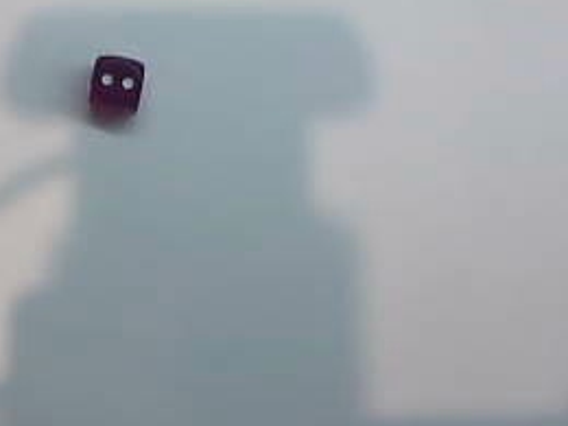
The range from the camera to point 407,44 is 25.4 cm.
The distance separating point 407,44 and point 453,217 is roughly 4.5 cm.
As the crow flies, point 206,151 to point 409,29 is 6.1 cm.
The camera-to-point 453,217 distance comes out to 25.5 cm.
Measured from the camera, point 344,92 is 25.0 cm away.
